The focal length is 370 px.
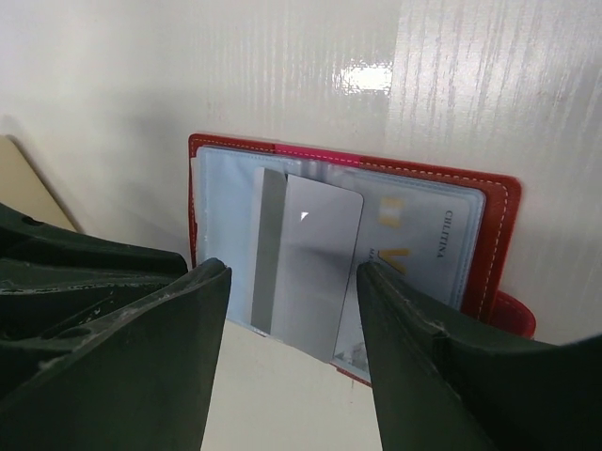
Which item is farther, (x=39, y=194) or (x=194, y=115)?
(x=39, y=194)

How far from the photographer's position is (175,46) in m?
0.189

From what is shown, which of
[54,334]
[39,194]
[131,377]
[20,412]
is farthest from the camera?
[39,194]

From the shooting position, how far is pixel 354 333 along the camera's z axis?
16.4 cm

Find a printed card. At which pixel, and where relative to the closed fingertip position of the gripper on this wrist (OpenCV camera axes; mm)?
(423, 240), offset (47, -14, -10)

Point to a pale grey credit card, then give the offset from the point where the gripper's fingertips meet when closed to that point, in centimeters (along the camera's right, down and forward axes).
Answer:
[320,258], offset (0.8, -0.4, 1.5)

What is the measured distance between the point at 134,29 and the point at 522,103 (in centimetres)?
20.4

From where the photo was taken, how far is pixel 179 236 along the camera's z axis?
0.225 m

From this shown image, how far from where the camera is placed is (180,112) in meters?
0.198

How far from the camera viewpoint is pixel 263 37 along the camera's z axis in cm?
16.0

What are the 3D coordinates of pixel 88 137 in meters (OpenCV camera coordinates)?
(-0.157, -0.065, 0.255)

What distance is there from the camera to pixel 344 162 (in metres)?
0.153

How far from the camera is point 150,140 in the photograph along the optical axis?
0.217 m

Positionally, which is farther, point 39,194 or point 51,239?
point 39,194

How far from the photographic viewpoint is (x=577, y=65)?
107mm

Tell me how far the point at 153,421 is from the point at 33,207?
0.950 ft

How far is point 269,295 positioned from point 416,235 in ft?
0.269

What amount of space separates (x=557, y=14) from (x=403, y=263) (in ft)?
0.309

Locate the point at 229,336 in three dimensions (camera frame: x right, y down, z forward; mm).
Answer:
(-48, 68, 223)
